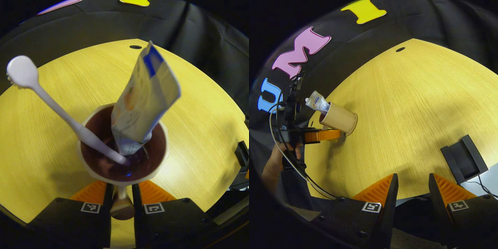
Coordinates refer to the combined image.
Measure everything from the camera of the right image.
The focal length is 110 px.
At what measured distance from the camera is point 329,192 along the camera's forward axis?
349 mm

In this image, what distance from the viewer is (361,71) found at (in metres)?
0.572

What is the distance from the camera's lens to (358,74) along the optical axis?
58.3cm

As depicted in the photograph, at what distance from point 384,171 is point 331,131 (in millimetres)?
197

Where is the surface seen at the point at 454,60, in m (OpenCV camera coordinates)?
(0.212, -0.222, 0.204)

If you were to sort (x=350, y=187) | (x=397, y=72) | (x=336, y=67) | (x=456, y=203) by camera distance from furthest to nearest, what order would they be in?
1. (x=336, y=67)
2. (x=397, y=72)
3. (x=350, y=187)
4. (x=456, y=203)

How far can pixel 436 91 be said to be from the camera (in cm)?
20.8

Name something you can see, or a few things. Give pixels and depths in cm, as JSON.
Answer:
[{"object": "cup", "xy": [337, 119], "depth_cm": 32.1}, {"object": "yellow wooden table", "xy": [420, 103], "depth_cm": 22.4}, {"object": "toothpaste tube", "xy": [317, 102], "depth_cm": 28.3}]

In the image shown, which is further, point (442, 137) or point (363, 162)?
point (363, 162)

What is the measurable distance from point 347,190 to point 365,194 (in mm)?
247

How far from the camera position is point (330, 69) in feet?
1.956

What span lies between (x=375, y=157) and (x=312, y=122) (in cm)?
76.5

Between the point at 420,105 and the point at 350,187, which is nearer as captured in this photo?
the point at 420,105

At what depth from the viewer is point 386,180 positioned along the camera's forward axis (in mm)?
122

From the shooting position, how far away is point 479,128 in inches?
4.72

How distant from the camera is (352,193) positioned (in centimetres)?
26.2

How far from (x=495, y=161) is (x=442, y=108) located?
154 millimetres

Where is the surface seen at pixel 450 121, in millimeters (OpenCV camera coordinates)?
(136, -7, 164)
